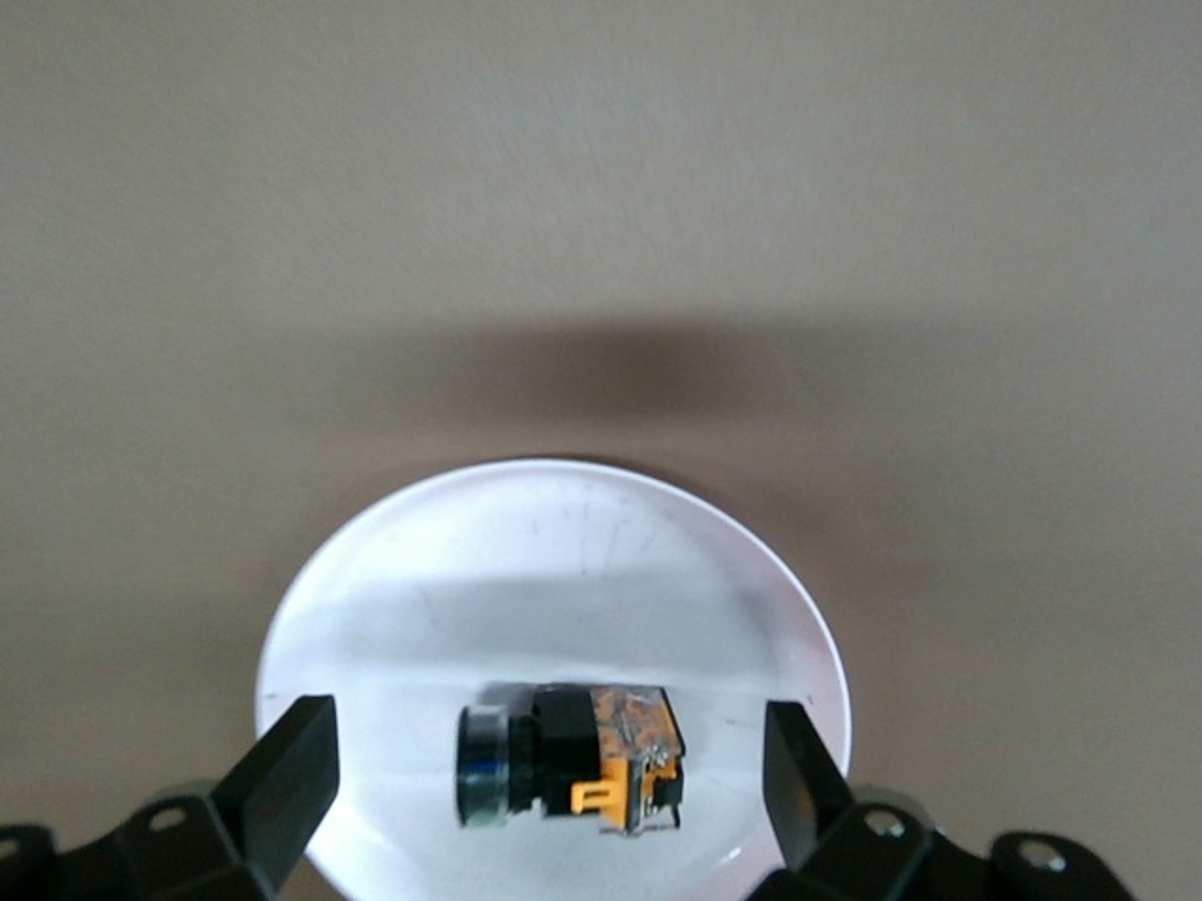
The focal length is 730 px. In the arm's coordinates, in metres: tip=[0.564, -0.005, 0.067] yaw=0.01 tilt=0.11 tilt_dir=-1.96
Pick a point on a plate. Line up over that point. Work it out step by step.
Plate: at (564, 543)
Going straight down, the gripper lands at: (578, 594)
Error right in the picture ≈ -0.005 m
Error up in the picture ≈ 0.018 m
Picture right, in the arm's axes = (cos(yaw), sin(yaw)) = (cos(0.01), sin(0.01)) = (1.000, 0.010)
Picture up, in the arm's axes = (-sin(yaw), cos(yaw)) = (-0.010, 1.000)
Move = error right × picture right + error up × picture up = -0.005 × (1.000, 0.010) + 0.018 × (-0.010, 1.000) = (-0.005, 0.018) m
Target = tip + move = (0.564, -0.005) + (-0.005, 0.018) = (0.559, 0.013) m
Length of the move = √((-0.005)² + 0.018²) = 0.019 m
Lined up before the move (within 0.02 m)? 0.019 < 0.02, so yes
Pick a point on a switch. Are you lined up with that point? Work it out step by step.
Switch: at (575, 757)
Going straight down, the gripper lands at: (578, 594)
Error right in the picture ≈ 0.000 m
Error up in the picture ≈ -0.038 m
Picture right, in the arm's axes = (cos(yaw), sin(yaw)) = (cos(0.01), sin(0.01)) = (1.000, 0.010)
Picture up, in the arm's axes = (-sin(yaw), cos(yaw)) = (-0.010, 1.000)
Move = error right × picture right + error up × picture up = 0.000 × (1.000, 0.010) + (-0.038) × (-0.010, 1.000) = (0.000, -0.038) m
Target = tip + move = (0.564, -0.005) + (0.000, -0.038) = (0.564, -0.043) m
Length of the move = √(0.000² + (-0.038)²) = 0.038 m
Lined up (within 0.02 m)? 0.038 ≥ 0.02, so no
